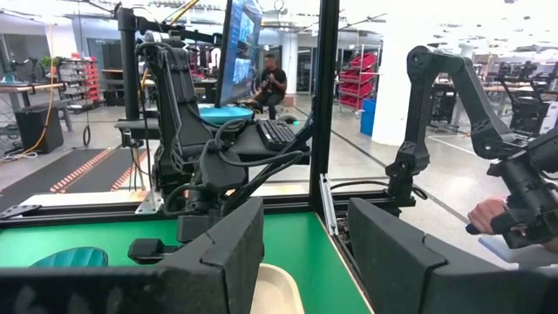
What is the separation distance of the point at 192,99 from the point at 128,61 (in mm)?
697

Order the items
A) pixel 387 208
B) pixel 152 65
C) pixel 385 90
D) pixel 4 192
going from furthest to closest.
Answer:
pixel 385 90 → pixel 4 192 → pixel 387 208 → pixel 152 65

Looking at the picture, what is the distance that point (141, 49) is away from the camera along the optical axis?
1.773 ft

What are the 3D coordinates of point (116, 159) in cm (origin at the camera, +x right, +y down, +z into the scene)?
(-208.1, -0.9, 353.4)

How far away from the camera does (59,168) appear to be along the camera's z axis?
319.1 cm

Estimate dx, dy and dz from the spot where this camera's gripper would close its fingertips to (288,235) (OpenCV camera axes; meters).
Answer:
(0.005, 0.152, 0.532)

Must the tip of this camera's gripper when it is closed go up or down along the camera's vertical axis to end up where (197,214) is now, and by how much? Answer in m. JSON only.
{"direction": "down", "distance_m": 0.061}

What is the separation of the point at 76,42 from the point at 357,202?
599.6cm

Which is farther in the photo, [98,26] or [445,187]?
[98,26]

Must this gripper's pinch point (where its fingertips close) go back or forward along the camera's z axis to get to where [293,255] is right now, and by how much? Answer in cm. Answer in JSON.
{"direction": "forward", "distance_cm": 46.5}

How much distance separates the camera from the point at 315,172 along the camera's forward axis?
28.10 inches

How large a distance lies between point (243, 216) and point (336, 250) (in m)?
0.555

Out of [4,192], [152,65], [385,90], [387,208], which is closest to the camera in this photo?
[152,65]

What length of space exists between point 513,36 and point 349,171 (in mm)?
3922

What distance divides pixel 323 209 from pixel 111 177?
301.4 centimetres

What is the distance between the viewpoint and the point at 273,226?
26.58 inches

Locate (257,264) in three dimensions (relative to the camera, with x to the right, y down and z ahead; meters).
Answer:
(-0.008, 0.034, 0.093)

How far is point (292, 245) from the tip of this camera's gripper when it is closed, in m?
0.524

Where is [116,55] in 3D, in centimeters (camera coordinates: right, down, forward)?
(-287.4, -181.8, 486.7)

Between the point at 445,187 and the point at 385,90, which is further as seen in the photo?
the point at 385,90

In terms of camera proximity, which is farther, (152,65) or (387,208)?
(387,208)

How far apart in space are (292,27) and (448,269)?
538.8 centimetres

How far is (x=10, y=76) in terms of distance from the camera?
3.957 metres

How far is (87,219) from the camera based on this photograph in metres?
0.662

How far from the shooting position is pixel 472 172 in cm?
364.3

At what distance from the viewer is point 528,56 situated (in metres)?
4.642

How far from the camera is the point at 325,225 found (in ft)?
2.242
